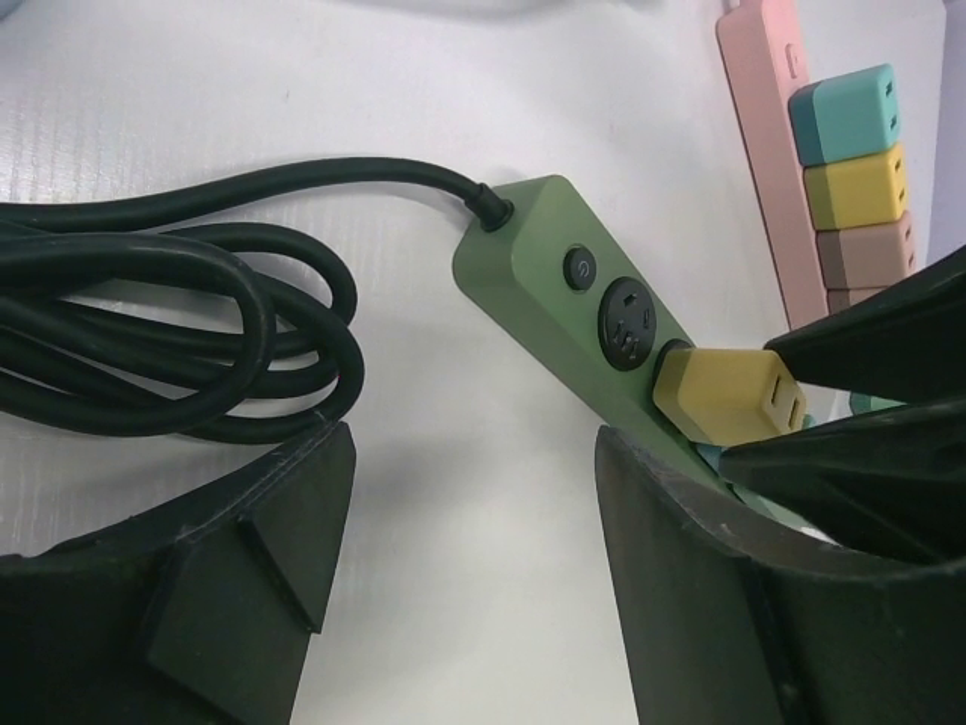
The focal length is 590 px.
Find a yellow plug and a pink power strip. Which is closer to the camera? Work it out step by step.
Yellow plug: pixel (726, 399), depth ≈ 21.5 cm
Pink power strip: pixel (759, 37), depth ≈ 31.4 cm
Comparison: 21.5 < 31.4
Closer to the camera: yellow plug
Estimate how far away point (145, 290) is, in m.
0.142
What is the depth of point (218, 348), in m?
0.143
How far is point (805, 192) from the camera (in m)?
0.350
